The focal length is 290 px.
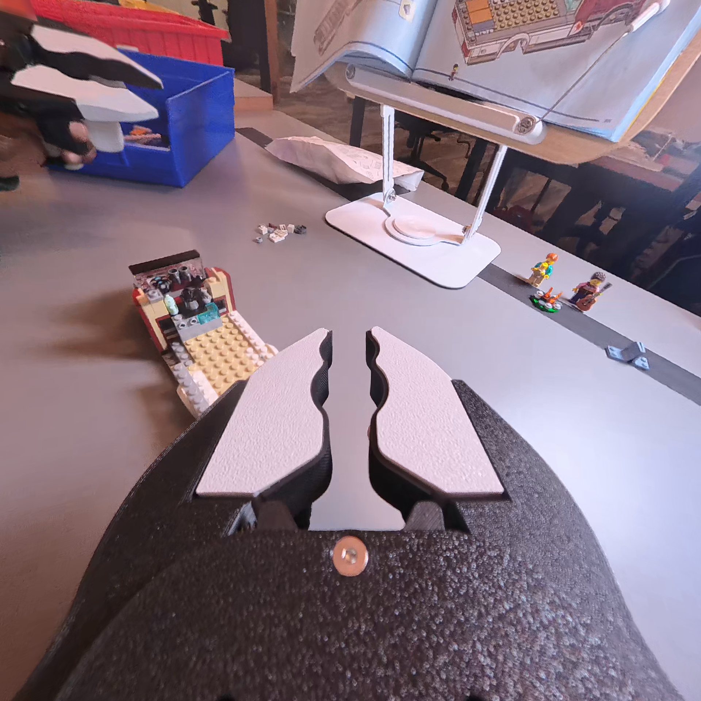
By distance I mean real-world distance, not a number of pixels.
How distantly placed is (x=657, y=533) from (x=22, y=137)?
58.8 cm

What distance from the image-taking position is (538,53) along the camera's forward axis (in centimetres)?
23.0

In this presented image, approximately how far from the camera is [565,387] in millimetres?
273

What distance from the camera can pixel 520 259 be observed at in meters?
0.425

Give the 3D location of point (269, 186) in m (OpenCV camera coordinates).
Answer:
(-0.131, -0.264, 0.473)

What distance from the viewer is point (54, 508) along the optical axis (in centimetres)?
16.3

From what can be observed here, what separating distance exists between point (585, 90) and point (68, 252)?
48.6 cm

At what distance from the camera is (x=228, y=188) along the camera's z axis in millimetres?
448

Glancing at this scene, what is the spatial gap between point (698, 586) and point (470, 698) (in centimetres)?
26.5

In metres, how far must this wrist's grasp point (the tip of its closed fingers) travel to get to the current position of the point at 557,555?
0.109

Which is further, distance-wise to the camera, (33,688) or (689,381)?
(689,381)

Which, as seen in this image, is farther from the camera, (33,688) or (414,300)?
(414,300)

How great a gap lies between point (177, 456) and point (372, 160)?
549mm

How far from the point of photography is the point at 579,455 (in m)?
0.229

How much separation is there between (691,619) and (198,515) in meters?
0.280

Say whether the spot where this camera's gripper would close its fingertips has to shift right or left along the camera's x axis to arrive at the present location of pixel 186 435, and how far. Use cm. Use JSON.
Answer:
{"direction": "left", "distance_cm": 4.2}

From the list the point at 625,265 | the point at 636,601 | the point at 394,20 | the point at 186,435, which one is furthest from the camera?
the point at 625,265

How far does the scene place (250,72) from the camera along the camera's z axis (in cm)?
352.8

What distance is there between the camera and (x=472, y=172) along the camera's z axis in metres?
1.826

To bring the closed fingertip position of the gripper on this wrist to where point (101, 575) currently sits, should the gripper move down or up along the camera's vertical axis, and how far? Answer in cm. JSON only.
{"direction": "down", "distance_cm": 4.7}

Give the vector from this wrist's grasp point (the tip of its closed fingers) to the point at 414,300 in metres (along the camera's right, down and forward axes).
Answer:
(0.072, -0.048, 0.185)

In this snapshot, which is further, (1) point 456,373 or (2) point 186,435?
(1) point 456,373

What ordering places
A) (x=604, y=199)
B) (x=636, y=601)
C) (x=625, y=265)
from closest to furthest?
(x=636, y=601)
(x=625, y=265)
(x=604, y=199)

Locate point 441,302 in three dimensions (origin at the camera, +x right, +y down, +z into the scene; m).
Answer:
(0.103, -0.054, 0.333)

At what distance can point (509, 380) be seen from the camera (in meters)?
0.270

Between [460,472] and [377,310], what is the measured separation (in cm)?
25.1

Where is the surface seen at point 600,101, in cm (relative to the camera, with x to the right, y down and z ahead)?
(18.8, -18.7, 22.1)
